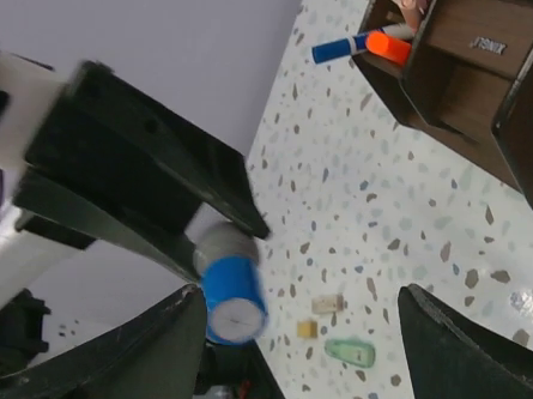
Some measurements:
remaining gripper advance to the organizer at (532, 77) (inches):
6.3
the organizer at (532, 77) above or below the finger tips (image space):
above
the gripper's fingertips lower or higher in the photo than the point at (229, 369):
higher
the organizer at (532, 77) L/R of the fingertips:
right
